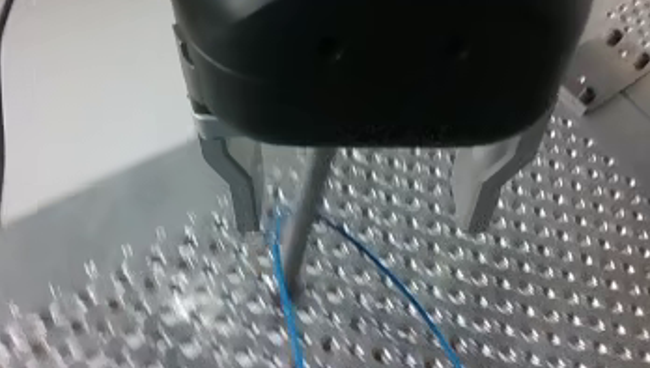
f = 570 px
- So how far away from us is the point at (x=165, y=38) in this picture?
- Looks like 40.4 centimetres.
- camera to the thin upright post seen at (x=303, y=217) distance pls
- Maybe 24.7 centimetres.
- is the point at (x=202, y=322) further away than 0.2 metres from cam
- Yes
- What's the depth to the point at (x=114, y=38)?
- Maybe 39.5 centimetres.
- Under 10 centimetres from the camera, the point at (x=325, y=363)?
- No
